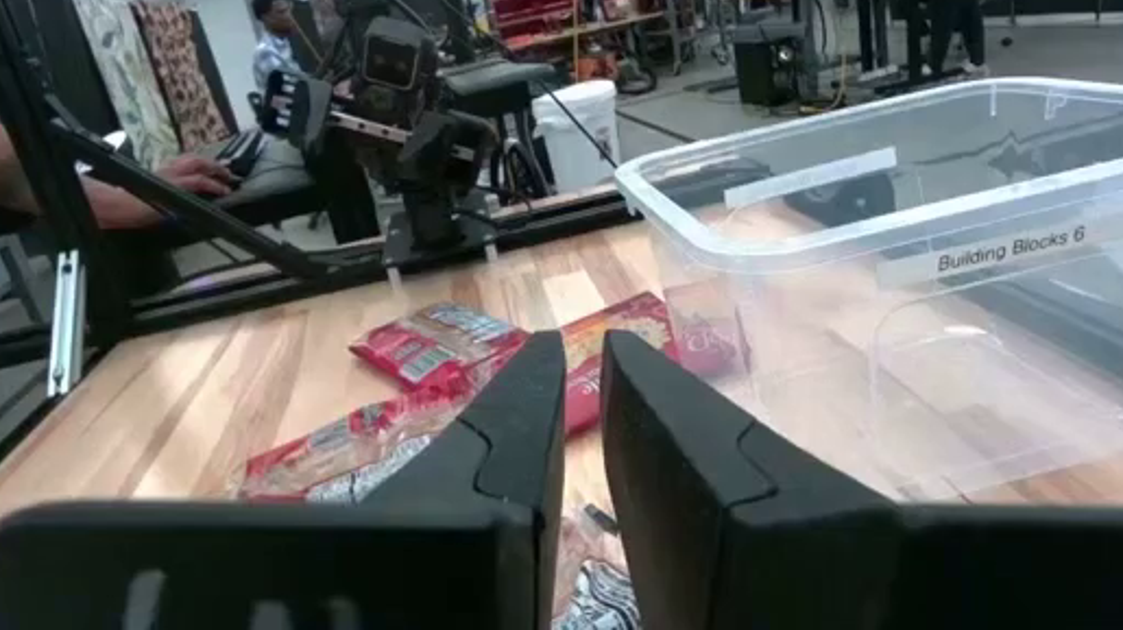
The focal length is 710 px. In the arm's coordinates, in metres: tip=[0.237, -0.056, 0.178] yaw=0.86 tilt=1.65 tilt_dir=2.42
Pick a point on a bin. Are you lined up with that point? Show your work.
Bin: at (932, 245)
Going straight down, the gripper lands: below the image
Gap right in the image ≈ 0.142 m
Gap up in the image ≈ 0.161 m
Image right, in the arm's axes = (cos(yaw), sin(yaw)) = (cos(0.86), sin(0.86)) = (0.652, 0.758)
Image up, in the arm's axes = (-sin(yaw), cos(yaw)) = (-0.758, 0.652)
Move = gap right * image right + gap up * image up = 0.142 * (0.652, 0.758) + 0.161 * (-0.758, 0.652) = (-0.029, 0.213) m
Target = tip + move = (0.237, -0.056) + (-0.029, 0.213) = (0.208, 0.157) m
Length of the move = sqrt((-0.029)^2 + 0.213^2) = 0.215 m
Lined up (within 0.02 m)? 0.215 >= 0.02, so no
